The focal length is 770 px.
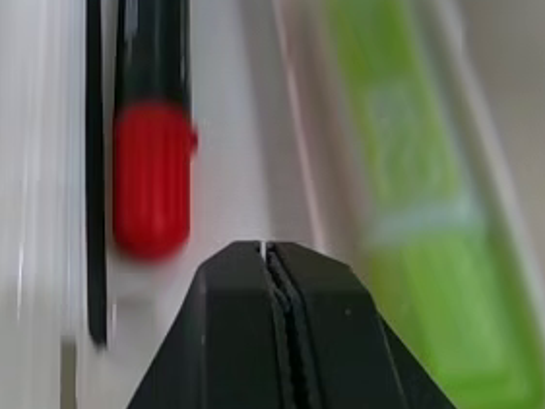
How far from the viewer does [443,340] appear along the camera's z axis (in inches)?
5.73

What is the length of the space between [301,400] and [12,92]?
117 mm

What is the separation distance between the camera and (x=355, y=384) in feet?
0.218

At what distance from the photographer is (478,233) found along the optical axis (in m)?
0.157

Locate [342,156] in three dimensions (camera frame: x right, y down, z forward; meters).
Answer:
(0.015, -0.010, 0.168)

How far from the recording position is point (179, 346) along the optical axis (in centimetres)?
7.4

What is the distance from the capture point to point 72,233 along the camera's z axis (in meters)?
0.149

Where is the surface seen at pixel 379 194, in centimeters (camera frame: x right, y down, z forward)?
(2.2, -0.2, 16.2)

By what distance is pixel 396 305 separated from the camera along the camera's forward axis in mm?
150

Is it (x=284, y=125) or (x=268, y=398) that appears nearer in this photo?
(x=268, y=398)

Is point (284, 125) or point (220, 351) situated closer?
point (220, 351)

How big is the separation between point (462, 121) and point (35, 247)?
0.094m

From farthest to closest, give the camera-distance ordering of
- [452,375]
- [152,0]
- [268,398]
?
1. [152,0]
2. [452,375]
3. [268,398]

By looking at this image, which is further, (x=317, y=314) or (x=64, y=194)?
(x=64, y=194)

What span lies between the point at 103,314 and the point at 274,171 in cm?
4.8

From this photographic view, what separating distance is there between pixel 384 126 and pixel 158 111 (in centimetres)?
4.9

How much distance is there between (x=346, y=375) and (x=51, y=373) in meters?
0.082

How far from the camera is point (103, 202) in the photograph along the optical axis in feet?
0.532

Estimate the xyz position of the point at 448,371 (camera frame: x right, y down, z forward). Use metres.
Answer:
(0.032, 0.031, 0.143)

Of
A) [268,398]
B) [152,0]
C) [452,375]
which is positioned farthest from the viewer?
[152,0]

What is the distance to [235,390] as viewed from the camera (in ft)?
0.216

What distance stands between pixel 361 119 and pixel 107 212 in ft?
0.193

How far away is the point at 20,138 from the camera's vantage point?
0.156 m
